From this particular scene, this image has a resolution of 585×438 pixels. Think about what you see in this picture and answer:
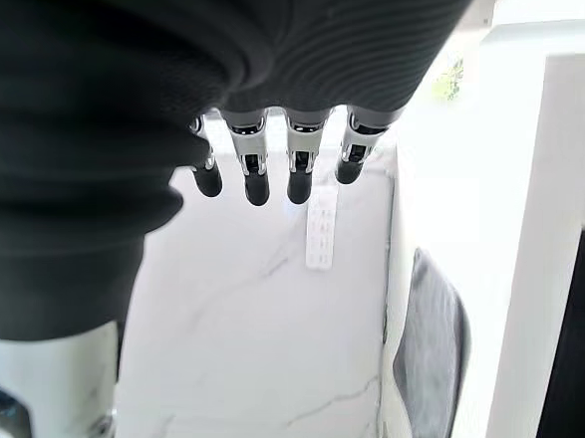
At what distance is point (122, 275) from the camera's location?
6.2cm

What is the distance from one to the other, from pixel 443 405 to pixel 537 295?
221 mm

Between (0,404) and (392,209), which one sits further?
(392,209)

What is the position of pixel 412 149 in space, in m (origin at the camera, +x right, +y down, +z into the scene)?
(0.242, -0.138, 0.671)

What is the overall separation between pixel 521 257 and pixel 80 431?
305 mm

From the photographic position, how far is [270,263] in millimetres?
855

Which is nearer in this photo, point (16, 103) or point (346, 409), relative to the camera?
point (16, 103)

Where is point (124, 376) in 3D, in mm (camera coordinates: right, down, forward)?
(-564, 530, 980)

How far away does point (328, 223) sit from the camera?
801 millimetres

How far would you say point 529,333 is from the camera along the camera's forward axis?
263 millimetres

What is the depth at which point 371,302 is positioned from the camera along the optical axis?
2.763 feet

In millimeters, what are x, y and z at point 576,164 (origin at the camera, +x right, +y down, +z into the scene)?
(205, -39, 242)

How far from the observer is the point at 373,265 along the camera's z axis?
82.6 centimetres

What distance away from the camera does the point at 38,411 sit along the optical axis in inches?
2.16

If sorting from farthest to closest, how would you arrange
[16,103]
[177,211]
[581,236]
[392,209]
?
[392,209]
[581,236]
[177,211]
[16,103]

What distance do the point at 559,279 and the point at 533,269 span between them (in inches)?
0.74

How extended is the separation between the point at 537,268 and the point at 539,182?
0.067 meters

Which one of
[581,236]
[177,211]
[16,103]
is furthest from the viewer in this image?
[581,236]

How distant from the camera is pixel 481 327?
12.66 inches

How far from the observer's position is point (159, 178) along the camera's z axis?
2.42 inches

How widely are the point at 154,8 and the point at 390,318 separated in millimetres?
850

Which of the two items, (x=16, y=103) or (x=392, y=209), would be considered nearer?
(x=16, y=103)

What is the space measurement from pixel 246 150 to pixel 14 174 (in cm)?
12.1
